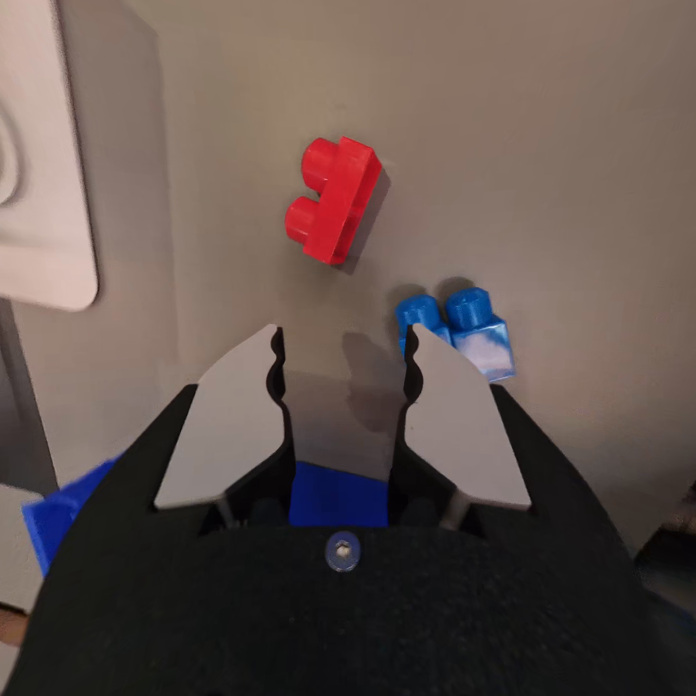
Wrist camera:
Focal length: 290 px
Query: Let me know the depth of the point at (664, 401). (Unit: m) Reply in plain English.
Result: 0.20 m from the camera.
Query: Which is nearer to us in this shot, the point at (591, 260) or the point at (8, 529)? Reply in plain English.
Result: The closer one is the point at (591, 260).
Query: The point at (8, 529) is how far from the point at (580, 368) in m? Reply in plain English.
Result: Approximately 0.67 m.
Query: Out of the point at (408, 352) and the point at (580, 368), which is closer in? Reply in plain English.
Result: The point at (408, 352), it seems.
